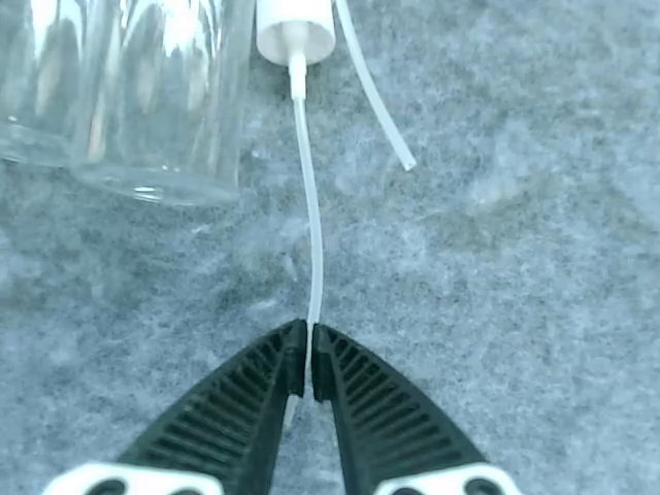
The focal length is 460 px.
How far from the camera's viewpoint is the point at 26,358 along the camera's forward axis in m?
0.139

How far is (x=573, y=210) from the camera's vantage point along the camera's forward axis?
0.444 ft

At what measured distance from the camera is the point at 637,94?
139 mm

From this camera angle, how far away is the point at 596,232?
13.4cm

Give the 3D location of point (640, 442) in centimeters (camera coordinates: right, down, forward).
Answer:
(8.0, 5.2, 12.4)

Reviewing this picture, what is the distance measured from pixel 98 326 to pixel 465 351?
0.108 m

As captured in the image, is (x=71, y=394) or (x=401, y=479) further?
(x=71, y=394)

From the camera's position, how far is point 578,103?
0.458ft

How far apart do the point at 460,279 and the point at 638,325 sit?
5.0 cm

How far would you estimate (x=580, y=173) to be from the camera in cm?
13.7

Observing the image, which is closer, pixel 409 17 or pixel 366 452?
pixel 366 452

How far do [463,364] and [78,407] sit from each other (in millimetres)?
112

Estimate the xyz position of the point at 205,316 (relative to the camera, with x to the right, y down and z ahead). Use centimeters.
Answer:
(-4.0, 2.0, 13.8)

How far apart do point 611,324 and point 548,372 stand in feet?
0.073

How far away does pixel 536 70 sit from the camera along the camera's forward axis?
0.142m

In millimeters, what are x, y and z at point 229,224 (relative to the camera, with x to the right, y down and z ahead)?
(-34, -7, 141)

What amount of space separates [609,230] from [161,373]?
0.446 feet

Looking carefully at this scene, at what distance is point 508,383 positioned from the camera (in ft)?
0.424

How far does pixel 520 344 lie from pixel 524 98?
7.3 cm

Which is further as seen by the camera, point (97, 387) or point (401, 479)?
point (97, 387)

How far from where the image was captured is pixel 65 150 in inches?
5.79
